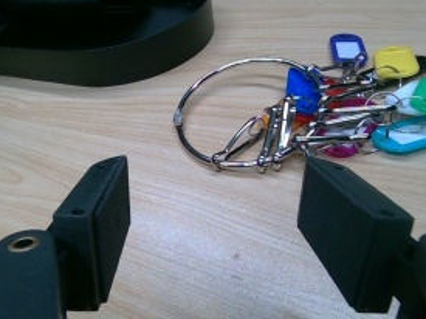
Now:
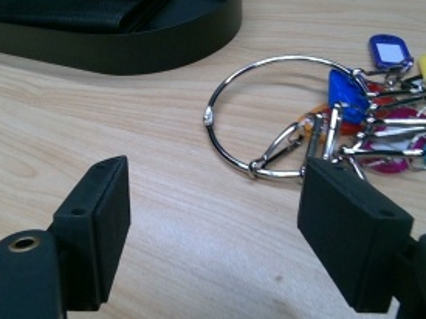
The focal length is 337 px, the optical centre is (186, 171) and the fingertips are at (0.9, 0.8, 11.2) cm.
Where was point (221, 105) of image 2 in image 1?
[191, 107]
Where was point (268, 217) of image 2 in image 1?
[229, 203]
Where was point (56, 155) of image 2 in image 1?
[40, 162]
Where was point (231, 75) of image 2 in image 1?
[199, 79]
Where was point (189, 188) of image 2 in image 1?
[159, 182]
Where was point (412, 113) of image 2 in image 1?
[361, 102]
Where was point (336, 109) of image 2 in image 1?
[287, 101]
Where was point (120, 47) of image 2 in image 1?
[100, 59]
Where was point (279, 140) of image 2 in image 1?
[239, 133]
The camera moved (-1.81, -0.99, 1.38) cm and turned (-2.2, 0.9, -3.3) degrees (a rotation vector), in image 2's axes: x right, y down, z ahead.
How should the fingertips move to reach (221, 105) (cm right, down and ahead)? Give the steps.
In image 1: (191, 107)
Lens distortion: small
Corrected for the turn = (191, 107) rotated by (2.2, -0.9, 3.3) degrees = (190, 94)
Parallax in x = 190 − 221 = -31 px
Pixels from centre = 190 − 186 = 4 px
Depth = (focal length × move right − pixels from centre × move ahead) ÷ parallax = (337 × (-1.81) − 4 × 1.38) ÷ (-31) = (-609.97 − 5.52) ÷ (-31) = -615.49 ÷ (-31) = 19.9 cm
Right of the camera = (x − centre x) × depth ÷ focal length = (221 − 186) × 19.9 ÷ 337 = 2.1 cm
Down from the camera = (y − centre y) × depth ÷ focal length = (105 − 171) × 19.9 ÷ 337 = -3.9 cm
From the fingertips = (right, down, depth) − fingertips = (2.1, -3.9, 19.9) − (0.9, 0.8, 11.2) = (1.2, -4.7, 8.7) cm
Between the fingers? no
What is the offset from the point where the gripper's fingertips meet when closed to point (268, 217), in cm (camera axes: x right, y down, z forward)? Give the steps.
In image 1: (229, 203)
Lens distortion: small
Corrected for the turn = (229, 203) rotated by (2.2, -0.9, 3.3) degrees = (222, 192)
Parallax in x = 222 − 268 = -46 px
Pixels from centre = 222 − 186 = 36 px
Depth = (focal length × move right − pixels from centre × move ahead) ÷ parallax = (337 × (-1.81) − 36 × 1.38) ÷ (-46) = (-609.97 − 49.68) ÷ (-46) = -659.65 ÷ (-46) = 14.3 cm
Right of the camera = (x − centre x) × depth ÷ focal length = (268 − 186) × 14.3 ÷ 337 = 3.5 cm
Down from the camera = (y − centre y) × depth ÷ focal length = (217 − 171) × 14.3 ÷ 337 = 2.0 cm
From the fingertips = (right, down, depth) − fingertips = (3.5, 2.0, 14.3) − (0.9, 0.8, 11.2) = (2.6, 1.2, 3.1) cm
Between the fingers? no
